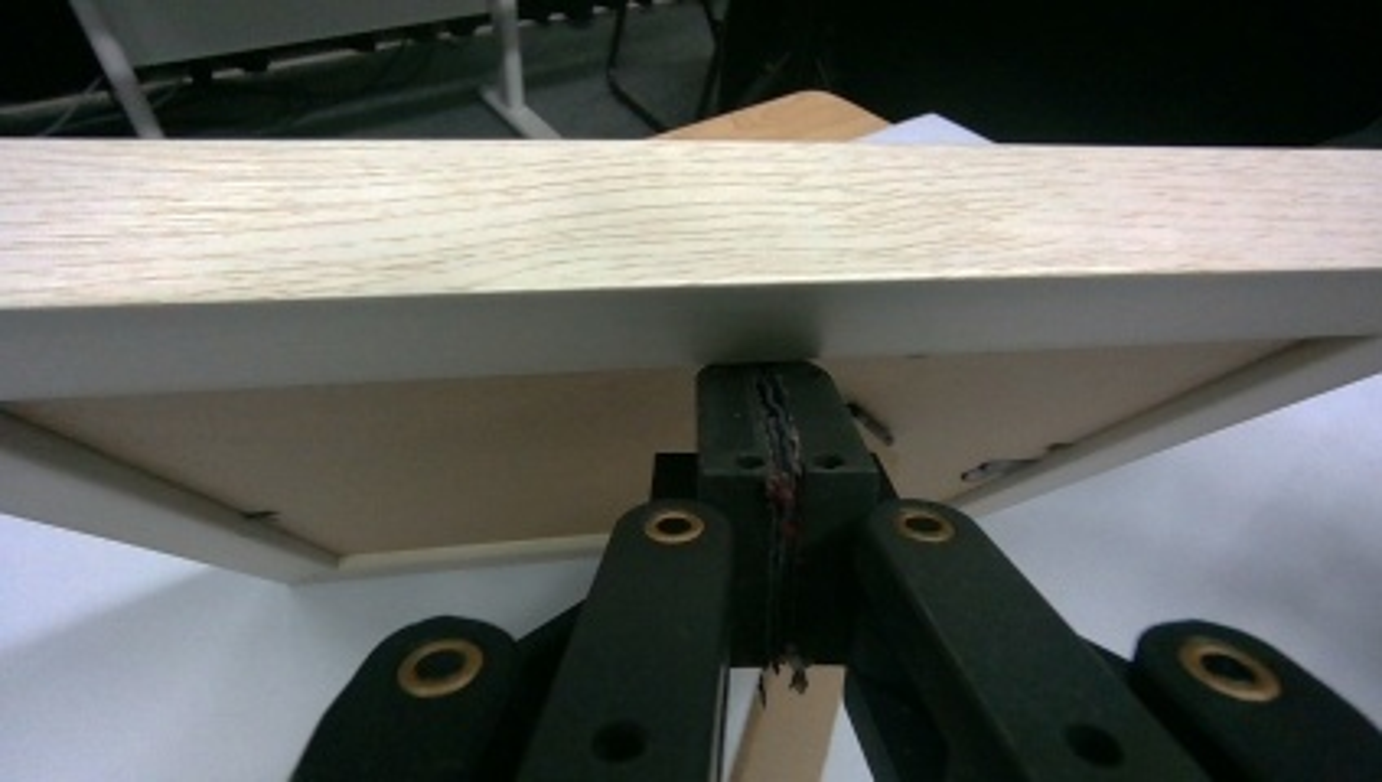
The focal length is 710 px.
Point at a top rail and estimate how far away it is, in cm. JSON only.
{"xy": [653, 210], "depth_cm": 8.2}
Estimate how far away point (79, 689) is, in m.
0.209
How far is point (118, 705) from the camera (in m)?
0.207
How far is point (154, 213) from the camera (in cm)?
7.3
